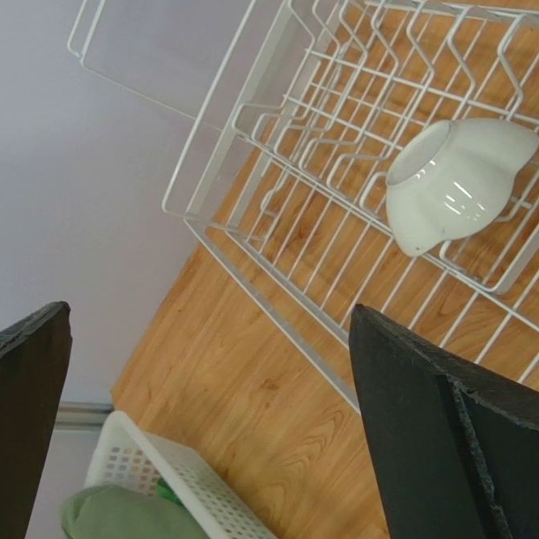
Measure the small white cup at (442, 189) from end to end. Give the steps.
True span ≈ 9.3 cm
Edges: (394, 238), (510, 122)
Span in the image = √((510 - 394)² + (238 - 122)²) = 164 px
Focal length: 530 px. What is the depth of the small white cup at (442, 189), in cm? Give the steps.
Distance = focal length × true span / span in the image = 530 × 9.3 / 164 = 30.1 cm
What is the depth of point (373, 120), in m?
0.496
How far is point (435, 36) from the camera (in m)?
0.464
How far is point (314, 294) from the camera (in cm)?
52.0
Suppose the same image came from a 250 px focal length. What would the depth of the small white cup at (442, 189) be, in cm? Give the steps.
Distance = focal length × true span / span in the image = 250 × 9.3 / 164 = 14.2 cm
